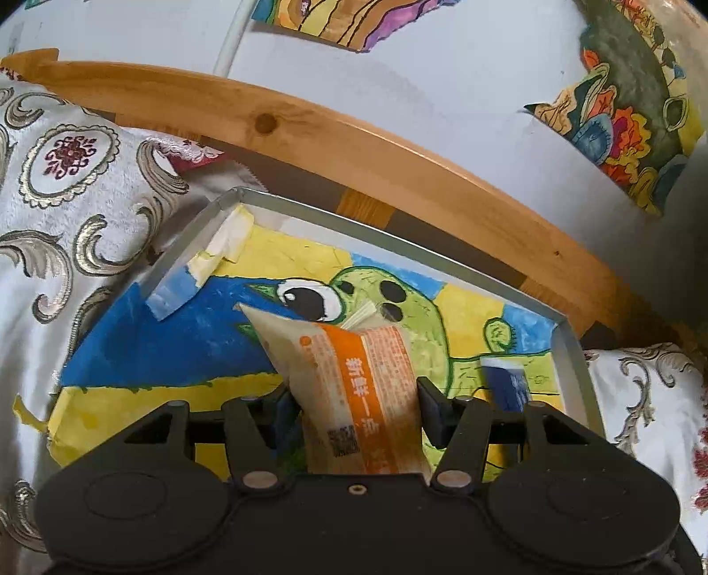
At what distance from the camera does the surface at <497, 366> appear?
roughly 0.257 meters
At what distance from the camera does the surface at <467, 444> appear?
roughly 0.072 meters
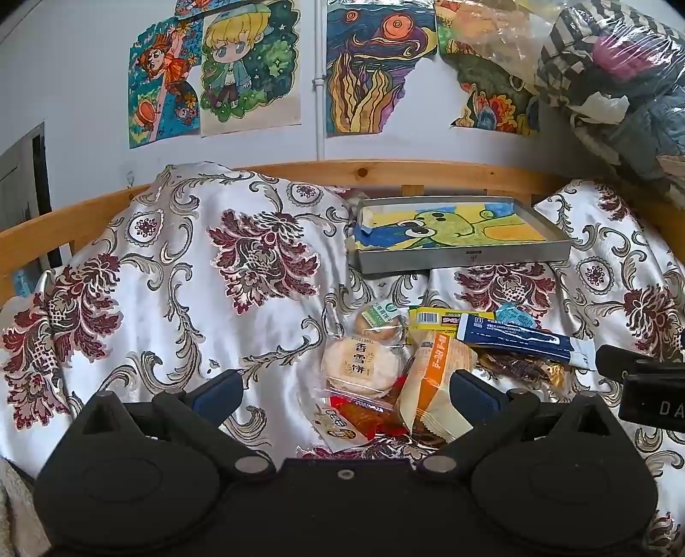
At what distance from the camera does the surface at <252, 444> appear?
roughly 0.233 meters
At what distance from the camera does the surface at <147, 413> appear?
roughly 0.080 meters
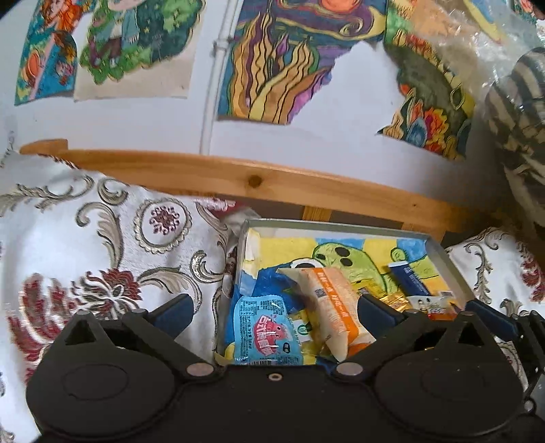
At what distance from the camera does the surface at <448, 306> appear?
roughly 0.285 meters
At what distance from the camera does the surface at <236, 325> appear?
roughly 0.232 meters
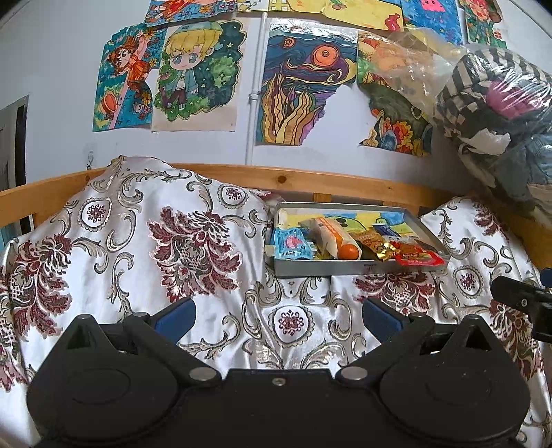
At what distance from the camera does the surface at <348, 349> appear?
roughly 0.319 meters
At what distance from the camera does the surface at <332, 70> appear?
roughly 0.587 meters
